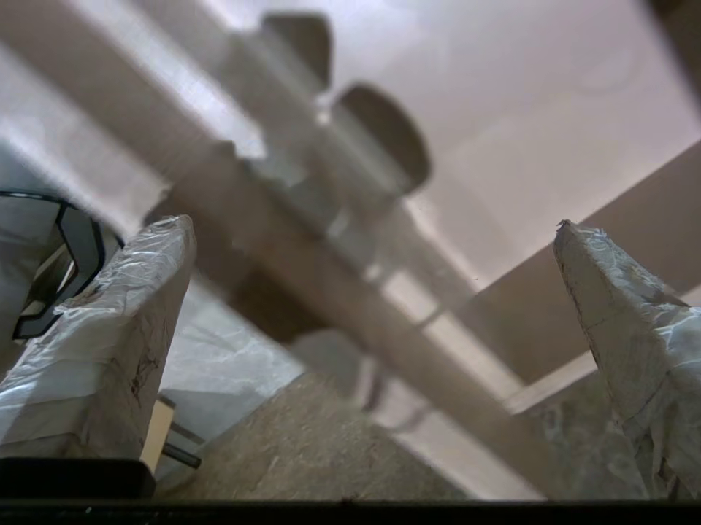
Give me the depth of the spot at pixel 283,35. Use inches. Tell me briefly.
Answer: Roughly 11.4in.
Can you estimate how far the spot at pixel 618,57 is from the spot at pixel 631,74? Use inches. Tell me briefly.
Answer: Estimated: 0.6in.
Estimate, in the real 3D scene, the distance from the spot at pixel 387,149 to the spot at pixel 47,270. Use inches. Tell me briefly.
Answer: About 13.4in.
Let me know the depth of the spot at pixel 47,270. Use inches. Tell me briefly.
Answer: It's roughly 16.8in from the lens.
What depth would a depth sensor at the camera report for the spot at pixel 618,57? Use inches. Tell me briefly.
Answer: 12.1in, roughly.
